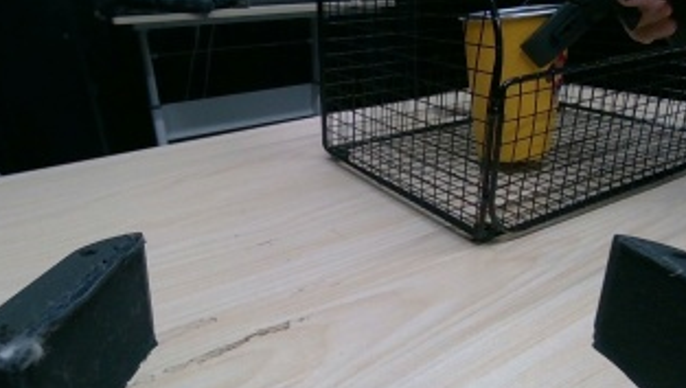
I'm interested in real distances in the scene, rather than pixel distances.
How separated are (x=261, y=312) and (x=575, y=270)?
0.174m

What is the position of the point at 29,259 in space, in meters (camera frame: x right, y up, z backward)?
(-0.200, -0.042, -0.295)

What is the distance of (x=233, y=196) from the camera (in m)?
0.379

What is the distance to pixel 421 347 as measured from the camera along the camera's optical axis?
0.213 metres

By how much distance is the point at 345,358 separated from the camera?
208 millimetres

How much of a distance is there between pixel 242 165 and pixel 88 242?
0.159 m

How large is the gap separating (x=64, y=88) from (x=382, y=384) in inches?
71.61

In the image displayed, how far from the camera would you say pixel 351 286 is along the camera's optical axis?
260 mm

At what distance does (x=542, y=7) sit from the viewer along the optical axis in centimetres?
37.7

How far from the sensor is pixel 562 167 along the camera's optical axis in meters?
0.401

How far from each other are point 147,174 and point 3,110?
1538mm

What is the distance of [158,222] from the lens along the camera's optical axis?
0.339 metres

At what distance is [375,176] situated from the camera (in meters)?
0.388

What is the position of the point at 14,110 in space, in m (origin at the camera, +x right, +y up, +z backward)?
(-1.124, 0.285, -1.604)

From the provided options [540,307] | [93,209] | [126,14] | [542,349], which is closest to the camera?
[542,349]

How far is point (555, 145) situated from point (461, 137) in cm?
8.7

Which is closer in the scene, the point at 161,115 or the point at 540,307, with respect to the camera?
the point at 540,307

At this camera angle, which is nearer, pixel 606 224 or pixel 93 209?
pixel 606 224

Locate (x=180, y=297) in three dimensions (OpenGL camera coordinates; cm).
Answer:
(-8.9, -5.6, -25.4)

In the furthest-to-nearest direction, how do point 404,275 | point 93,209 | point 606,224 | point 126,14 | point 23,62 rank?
1. point 126,14
2. point 23,62
3. point 93,209
4. point 606,224
5. point 404,275

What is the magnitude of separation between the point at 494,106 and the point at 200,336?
19.3 centimetres

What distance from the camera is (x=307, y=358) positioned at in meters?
0.208

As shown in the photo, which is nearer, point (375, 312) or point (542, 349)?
point (542, 349)
